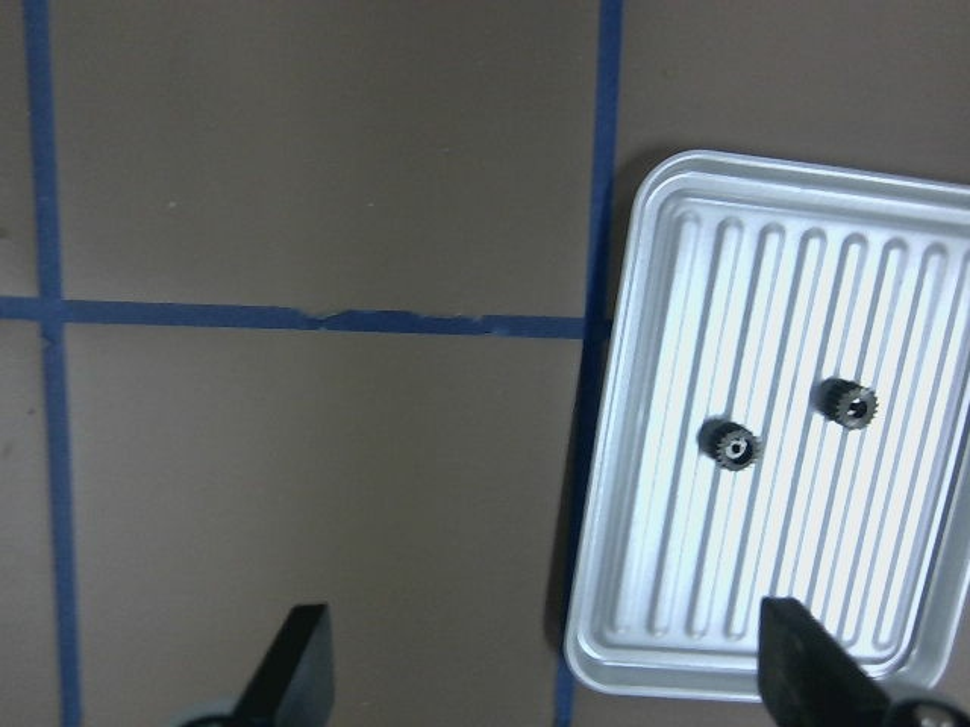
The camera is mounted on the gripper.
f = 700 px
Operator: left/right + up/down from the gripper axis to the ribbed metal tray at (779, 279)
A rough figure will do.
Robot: right 12 centimetres, up 8 centimetres
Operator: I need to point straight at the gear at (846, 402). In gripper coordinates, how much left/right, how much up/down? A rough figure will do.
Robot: right 15 centimetres, up 2 centimetres
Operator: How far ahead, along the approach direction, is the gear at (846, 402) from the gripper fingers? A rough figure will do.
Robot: 17 centimetres
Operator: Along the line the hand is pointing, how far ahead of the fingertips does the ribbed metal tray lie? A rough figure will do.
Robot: 18 centimetres
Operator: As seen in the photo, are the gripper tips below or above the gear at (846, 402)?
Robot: below
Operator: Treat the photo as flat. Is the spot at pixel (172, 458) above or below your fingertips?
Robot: above
